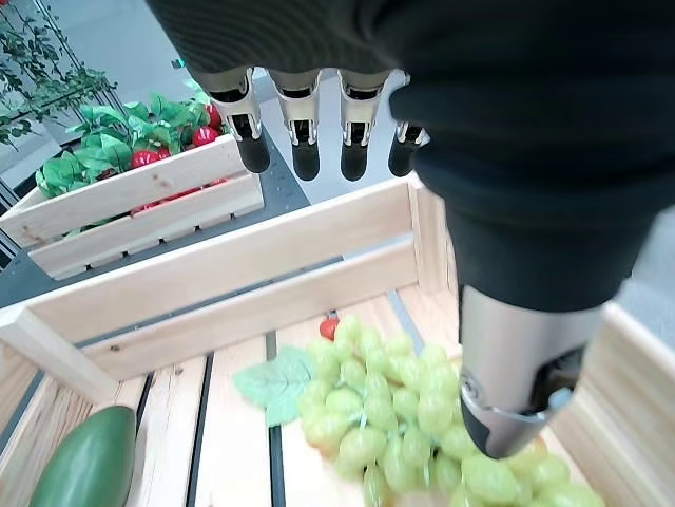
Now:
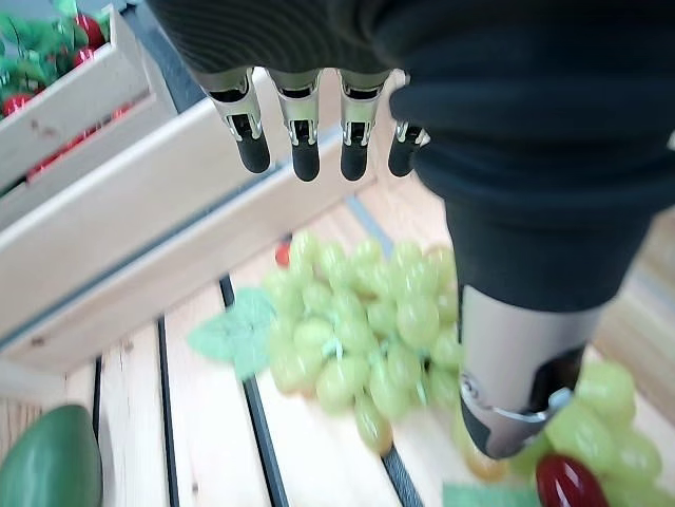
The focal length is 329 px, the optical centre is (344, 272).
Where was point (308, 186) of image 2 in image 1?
[358, 276]
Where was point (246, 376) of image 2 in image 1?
[273, 423]
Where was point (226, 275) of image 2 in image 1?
[273, 332]
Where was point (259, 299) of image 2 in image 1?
[297, 358]
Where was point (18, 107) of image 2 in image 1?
[147, 160]
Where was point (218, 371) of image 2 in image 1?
[251, 412]
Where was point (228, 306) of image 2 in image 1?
[270, 359]
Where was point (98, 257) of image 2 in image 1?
[189, 295]
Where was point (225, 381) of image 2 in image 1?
[255, 423]
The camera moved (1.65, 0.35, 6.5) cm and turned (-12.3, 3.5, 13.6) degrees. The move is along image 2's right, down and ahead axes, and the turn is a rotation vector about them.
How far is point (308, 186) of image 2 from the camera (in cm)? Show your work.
In image 1: (358, 276)
Lens distortion: small
Corrected for the turn = (358, 276) rotated by (12.3, -3.5, -13.6) degrees = (330, 204)
Shift in x = 330 - 308 = 22 px
Pixels from centre = 330 - 344 = -14 px
Depth = (focal length × move right - pixels from centre × move ahead) / shift = (329 × 1.65 - (-14) × 6.5) / 22 = (542.85 - (-91)) / 22 = 633.85 / 22 = 28.8 cm
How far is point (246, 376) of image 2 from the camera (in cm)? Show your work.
In image 1: (273, 423)
Lens distortion: small
Corrected for the turn = (273, 423) rotated by (12.3, -3.5, -13.6) degrees = (285, 359)
Shift in x = 285 - 246 = 39 px
Pixels from centre = 285 - 344 = -59 px
Depth = (focal length × move right - pixels from centre × move ahead) / shift = (329 × 1.65 - (-59) × 6.5) / 39 = (542.85 - (-383.5)) / 39 = 926.35 / 39 = 23.8 cm
